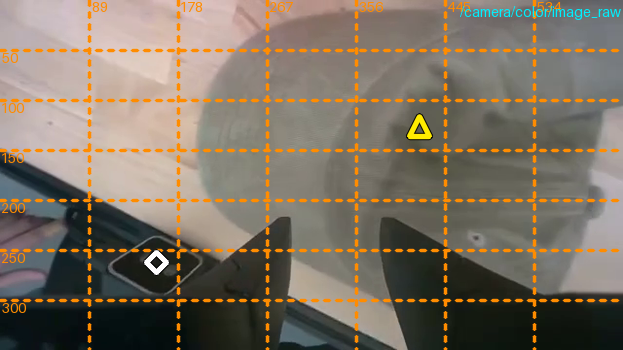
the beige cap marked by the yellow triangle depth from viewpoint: 0.12 meters.
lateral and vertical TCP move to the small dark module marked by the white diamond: 0.11 meters to the left, 0.07 meters down.
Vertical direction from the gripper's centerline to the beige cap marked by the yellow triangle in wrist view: Up.
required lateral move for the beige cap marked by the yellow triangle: Right.
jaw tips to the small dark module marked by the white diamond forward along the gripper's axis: 0.07 meters.
